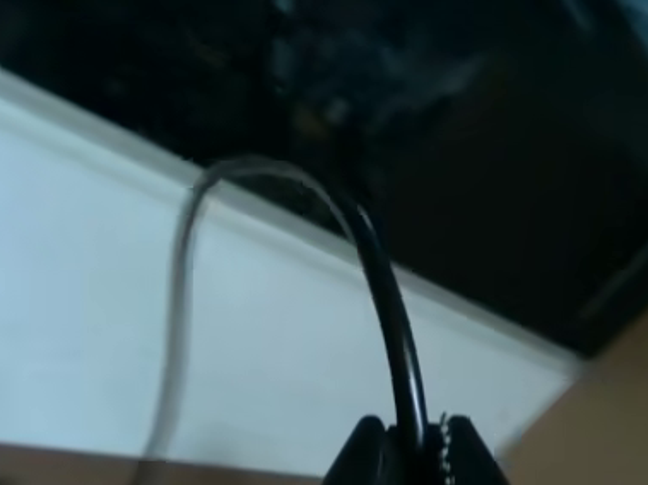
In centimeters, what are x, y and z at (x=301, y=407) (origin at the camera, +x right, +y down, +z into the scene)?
(-2.8, 23.6, 80.6)

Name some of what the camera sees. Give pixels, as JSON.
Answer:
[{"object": "black cord", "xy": [387, 309]}]

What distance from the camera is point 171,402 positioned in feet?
2.356

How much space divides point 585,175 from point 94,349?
71.1cm

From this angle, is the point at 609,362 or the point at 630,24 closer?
the point at 630,24

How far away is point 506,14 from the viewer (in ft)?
2.129

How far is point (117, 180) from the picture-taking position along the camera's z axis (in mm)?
539

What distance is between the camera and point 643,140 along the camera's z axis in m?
0.811

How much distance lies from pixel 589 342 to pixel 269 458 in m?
0.629

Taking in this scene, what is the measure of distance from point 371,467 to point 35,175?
0.517 meters

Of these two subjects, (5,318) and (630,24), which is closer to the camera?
(5,318)

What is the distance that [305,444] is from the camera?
86.3 cm

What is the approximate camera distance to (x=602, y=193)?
0.856m

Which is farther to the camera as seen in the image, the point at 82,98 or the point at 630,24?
the point at 630,24

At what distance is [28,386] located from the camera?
25.07 inches

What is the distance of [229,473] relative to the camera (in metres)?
0.826

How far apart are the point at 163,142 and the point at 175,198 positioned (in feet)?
0.258

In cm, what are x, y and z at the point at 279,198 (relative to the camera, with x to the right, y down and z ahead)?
(-4.8, -5.0, 65.7)
